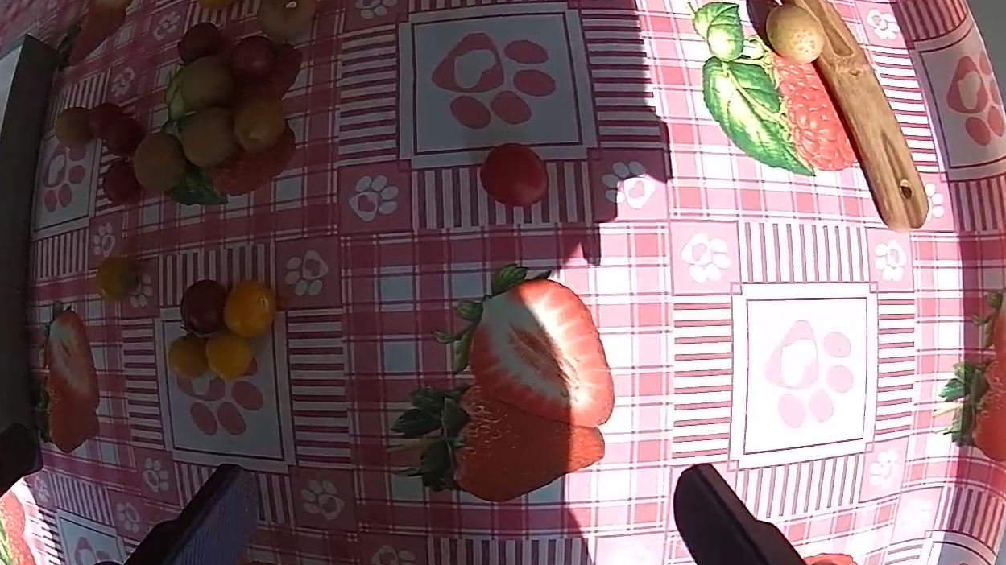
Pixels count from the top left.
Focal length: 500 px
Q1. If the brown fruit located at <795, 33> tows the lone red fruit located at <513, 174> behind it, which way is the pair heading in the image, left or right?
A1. Right.

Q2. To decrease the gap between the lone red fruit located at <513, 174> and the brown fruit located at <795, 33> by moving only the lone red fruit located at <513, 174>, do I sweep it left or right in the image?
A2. Right.

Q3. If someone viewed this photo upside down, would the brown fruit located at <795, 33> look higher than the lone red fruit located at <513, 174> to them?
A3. No.

